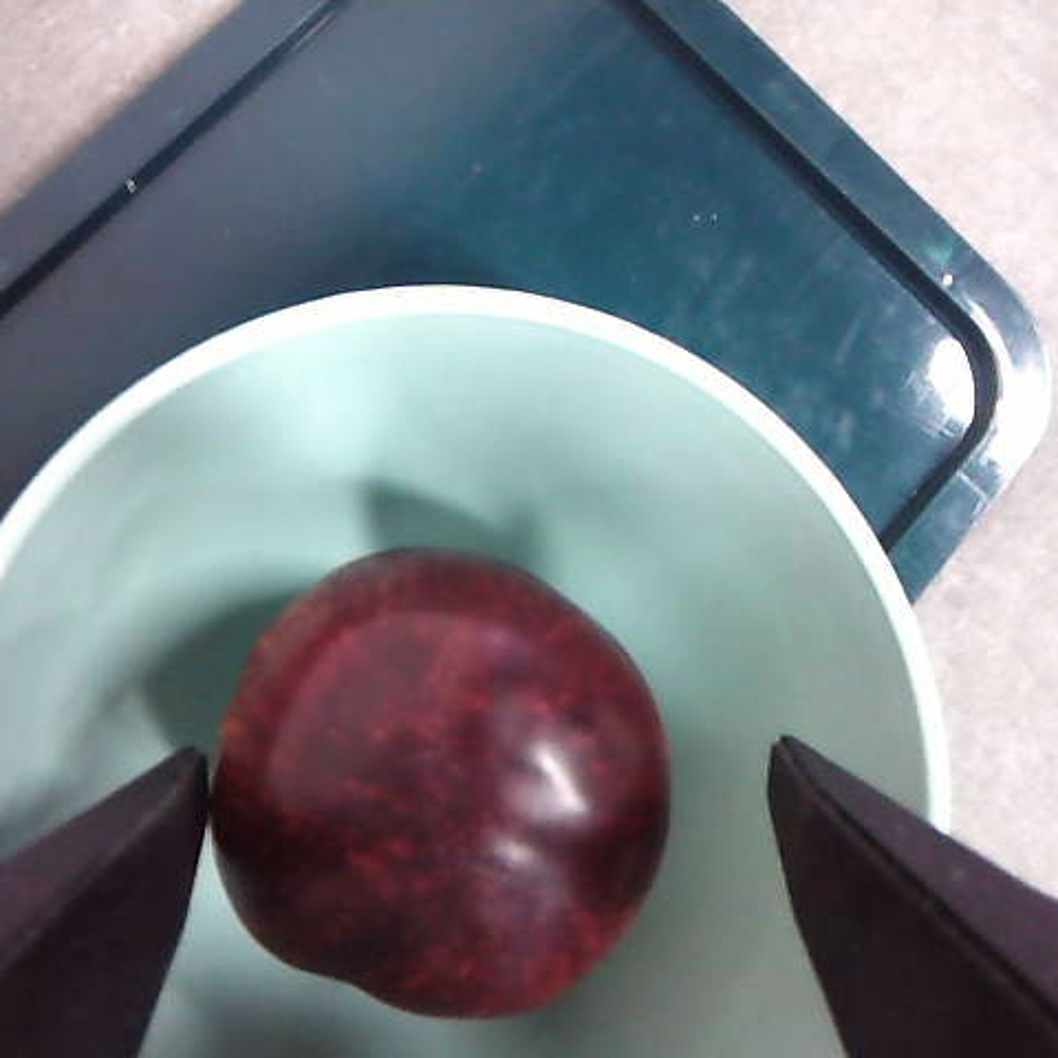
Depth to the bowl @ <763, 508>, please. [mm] 137 mm
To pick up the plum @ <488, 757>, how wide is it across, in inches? 2.2 in
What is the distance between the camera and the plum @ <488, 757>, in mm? 111 mm
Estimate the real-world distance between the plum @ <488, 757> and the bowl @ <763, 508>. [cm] 5.4 cm
